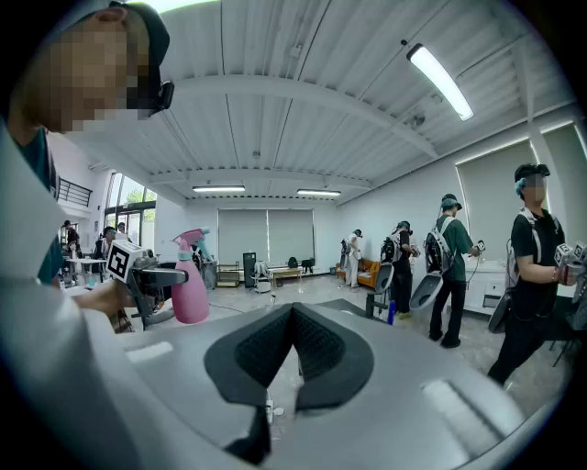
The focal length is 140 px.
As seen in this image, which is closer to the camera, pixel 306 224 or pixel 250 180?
pixel 250 180

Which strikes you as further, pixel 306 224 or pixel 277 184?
pixel 306 224

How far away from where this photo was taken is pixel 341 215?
5.379 meters

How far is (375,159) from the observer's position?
2.532 metres

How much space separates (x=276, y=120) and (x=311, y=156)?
43.50 inches

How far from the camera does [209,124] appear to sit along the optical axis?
1457 mm

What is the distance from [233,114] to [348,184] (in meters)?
3.043

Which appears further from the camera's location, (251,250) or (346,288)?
(251,250)

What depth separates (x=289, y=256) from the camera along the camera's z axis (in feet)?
17.096

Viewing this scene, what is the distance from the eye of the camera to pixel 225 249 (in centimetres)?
465.6

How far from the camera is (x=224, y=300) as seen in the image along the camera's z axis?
3.095 metres

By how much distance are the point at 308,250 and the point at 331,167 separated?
323.8cm

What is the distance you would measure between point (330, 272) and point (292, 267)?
1554 mm

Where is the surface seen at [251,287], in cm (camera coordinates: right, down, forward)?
(-125.8, 163.3, 403.5)

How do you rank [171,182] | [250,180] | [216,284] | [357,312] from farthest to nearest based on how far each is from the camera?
[216,284] → [250,180] → [171,182] → [357,312]

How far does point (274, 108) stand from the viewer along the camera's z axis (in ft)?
4.560

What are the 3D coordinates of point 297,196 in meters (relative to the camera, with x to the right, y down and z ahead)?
(0.184, -1.412, 5.073)

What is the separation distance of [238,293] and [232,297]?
319 mm

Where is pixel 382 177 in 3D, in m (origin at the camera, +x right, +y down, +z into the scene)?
(2.410, -1.526, 3.182)

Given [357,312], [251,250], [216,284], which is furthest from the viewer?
[251,250]

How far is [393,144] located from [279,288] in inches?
176.48

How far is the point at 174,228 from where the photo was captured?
12.902 ft

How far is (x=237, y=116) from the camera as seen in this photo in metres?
1.430
